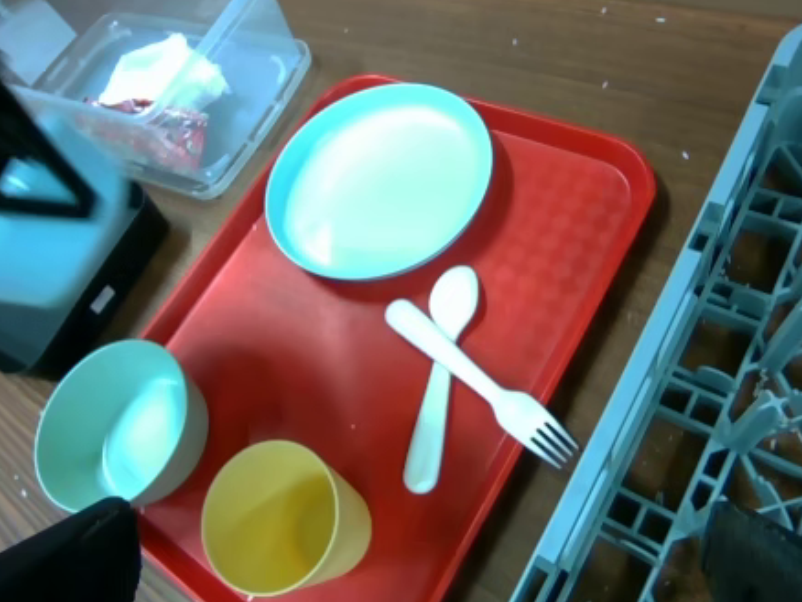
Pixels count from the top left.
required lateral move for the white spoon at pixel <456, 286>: Right.
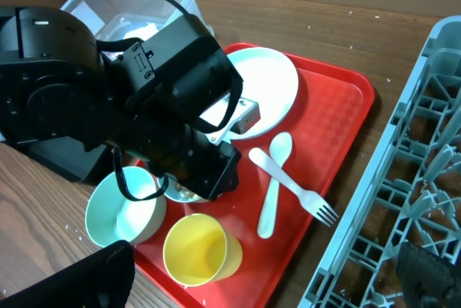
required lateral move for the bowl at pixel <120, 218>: Left.
